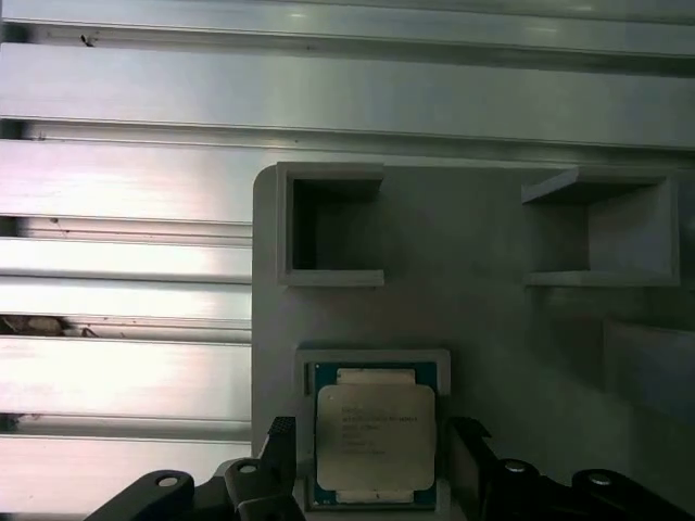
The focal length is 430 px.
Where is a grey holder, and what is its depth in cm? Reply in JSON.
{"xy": [606, 219], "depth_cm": 15.9}
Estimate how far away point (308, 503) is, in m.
0.16
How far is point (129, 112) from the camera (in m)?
0.17
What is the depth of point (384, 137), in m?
0.18
